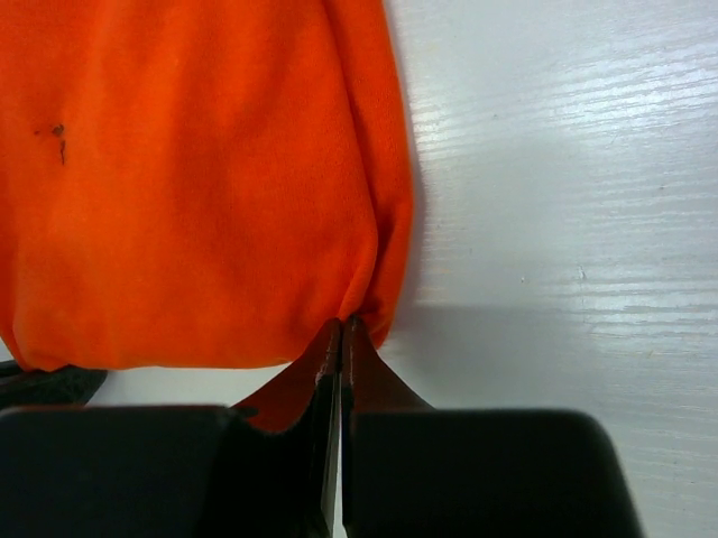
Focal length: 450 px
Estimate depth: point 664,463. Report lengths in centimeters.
14.2 cm.
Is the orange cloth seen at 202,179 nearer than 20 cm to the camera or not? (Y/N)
Y
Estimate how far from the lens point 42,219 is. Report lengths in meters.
0.183 m, roughly.
